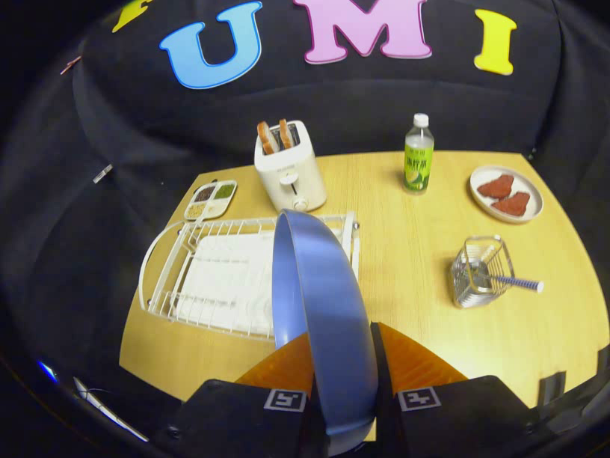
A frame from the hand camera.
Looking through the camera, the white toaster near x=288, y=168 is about 18.0 inches away.
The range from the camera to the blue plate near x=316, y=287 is 3.9 inches.
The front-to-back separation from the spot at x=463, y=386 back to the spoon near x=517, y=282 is 6.8 inches.
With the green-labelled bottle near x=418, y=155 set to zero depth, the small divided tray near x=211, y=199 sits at 9.0 inches.
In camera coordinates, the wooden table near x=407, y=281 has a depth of 15.4 inches.
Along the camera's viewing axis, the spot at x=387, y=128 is 25.6 inches out.
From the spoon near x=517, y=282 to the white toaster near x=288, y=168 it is 17.4 inches.
